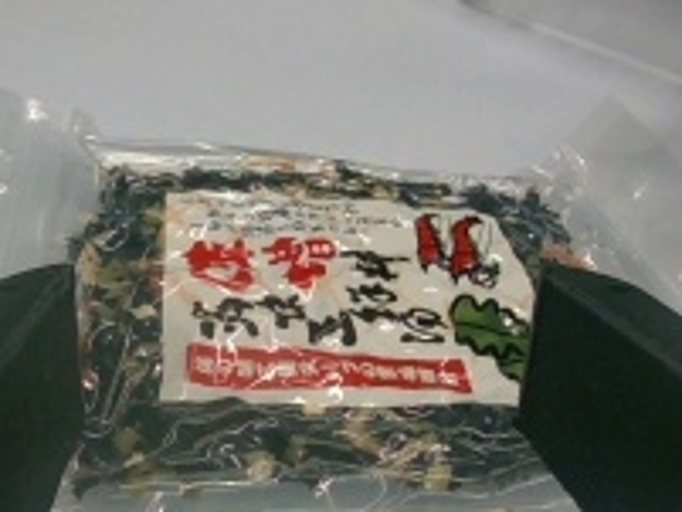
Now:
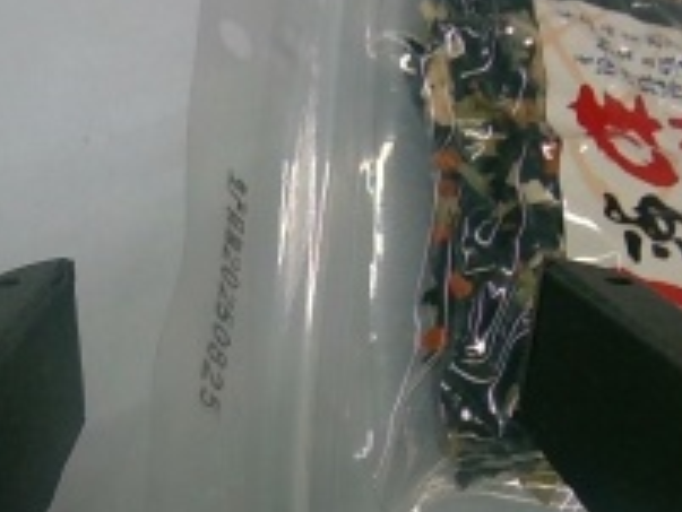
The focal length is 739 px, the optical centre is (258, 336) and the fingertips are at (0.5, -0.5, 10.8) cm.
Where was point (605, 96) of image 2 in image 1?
[213, 244]
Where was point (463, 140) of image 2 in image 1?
[100, 291]
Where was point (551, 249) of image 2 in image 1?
[151, 343]
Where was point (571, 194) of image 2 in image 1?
[169, 307]
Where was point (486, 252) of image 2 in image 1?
[105, 354]
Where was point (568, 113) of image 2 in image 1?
[180, 259]
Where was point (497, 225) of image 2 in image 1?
[115, 337]
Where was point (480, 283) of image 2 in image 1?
[100, 374]
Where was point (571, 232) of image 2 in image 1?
[167, 330]
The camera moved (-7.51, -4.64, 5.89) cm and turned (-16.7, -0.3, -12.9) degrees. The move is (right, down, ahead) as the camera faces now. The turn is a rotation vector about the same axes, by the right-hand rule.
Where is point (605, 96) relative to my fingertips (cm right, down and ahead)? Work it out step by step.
Same point in image 1: (213, 244)
Lens distortion: small
With the camera's turn undone = (213, 244) rotated by (16.7, 0.3, 12.9) degrees = (262, 4)
Disparity in x = 262 - 605 = -343 px
Pixels from centre = 262 - 258 = 4 px
Depth = (focal length · move right - pixels from centre · move ahead) / disparity = (739 · (-7.51) - 4 · 5.89) / (-343) = (-5549.89 - 23.56) / (-343) = -5573.45 / (-343) = 16.2 cm
Right of the camera = (x - centre x) · depth / focal length = (605 - 258) · 16.2 / 739 = 7.6 cm
Down from the camera = (y - centre y) · depth / focal length = (96 - 336) · 16.2 / 739 = -5.3 cm
Offset = (right, down, depth) - fingertips = (7.6, -5.3, 16.2) - (0.5, -0.5, 10.8) = (7.1, -4.8, 5.4) cm
Between the fingers? no
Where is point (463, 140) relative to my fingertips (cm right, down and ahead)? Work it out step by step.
Same point in image 1: (100, 291)
Lens distortion: small
With the camera's turn undone = (100, 291) rotated by (16.7, 0.3, 12.9) degrees = (133, 29)
Disparity in x = 133 - 463 = -330 px
Pixels from centre = 133 - 258 = -125 px
Depth = (focal length · move right - pixels from centre · move ahead) / disparity = (739 · (-7.51) - (-125) · 5.89) / (-330) = (-5549.89 - (-736.25)) / (-330) = -4813.64 / (-330) = 14.6 cm
Right of the camera = (x - centre x) · depth / focal length = (463 - 258) · 14.6 / 739 = 4.1 cm
Down from the camera = (y - centre y) · depth / focal length = (140 - 336) · 14.6 / 739 = -3.9 cm
Offset = (right, down, depth) - fingertips = (4.1, -3.9, 14.6) - (0.5, -0.5, 10.8) = (3.6, -3.4, 3.8) cm
Between the fingers? no
